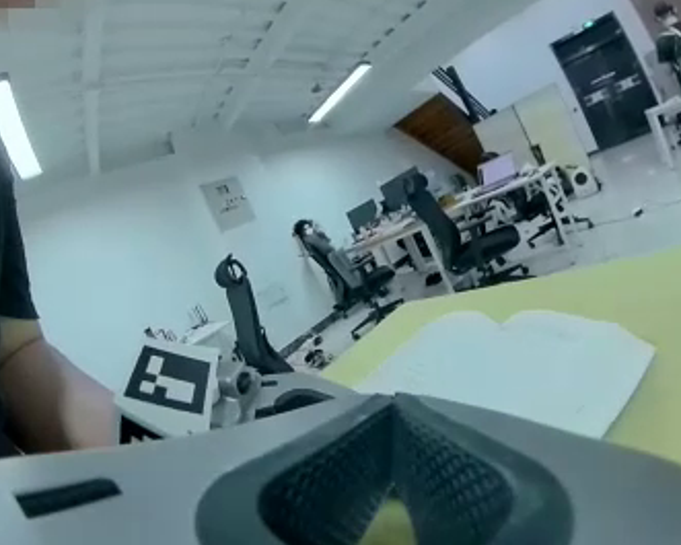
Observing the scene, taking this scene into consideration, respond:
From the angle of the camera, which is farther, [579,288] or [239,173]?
[239,173]

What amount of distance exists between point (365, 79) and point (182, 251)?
333.9 cm

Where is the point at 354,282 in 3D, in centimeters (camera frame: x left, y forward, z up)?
(-12.3, 271.4, -9.1)

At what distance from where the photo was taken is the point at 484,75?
594.4 centimetres

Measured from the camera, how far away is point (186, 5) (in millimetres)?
1696

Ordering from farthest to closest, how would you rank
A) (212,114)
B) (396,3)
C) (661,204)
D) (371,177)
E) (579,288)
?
(371,177) > (212,114) > (396,3) > (661,204) > (579,288)

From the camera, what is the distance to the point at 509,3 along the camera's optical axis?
8.083ft

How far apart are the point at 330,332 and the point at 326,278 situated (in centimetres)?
76.2

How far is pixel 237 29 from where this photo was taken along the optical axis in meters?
2.192

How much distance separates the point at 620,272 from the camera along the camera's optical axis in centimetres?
34.7

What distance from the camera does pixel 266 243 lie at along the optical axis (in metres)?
3.775

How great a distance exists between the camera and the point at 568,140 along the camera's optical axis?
415.4 cm

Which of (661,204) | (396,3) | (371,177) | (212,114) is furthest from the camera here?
(371,177)

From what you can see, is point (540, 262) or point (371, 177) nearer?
point (540, 262)

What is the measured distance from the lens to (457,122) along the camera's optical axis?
520.1 centimetres

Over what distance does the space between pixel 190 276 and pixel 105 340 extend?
1056 millimetres

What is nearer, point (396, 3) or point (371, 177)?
point (396, 3)

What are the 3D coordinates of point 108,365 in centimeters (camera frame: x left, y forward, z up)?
(224.9, 269.1, -90.8)

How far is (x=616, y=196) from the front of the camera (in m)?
2.600

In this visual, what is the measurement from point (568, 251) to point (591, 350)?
249.4 centimetres

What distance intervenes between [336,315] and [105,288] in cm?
264.5

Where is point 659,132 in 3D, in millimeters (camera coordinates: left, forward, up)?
(-3671, 2276, 1594)

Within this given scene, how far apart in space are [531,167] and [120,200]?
12.975 ft
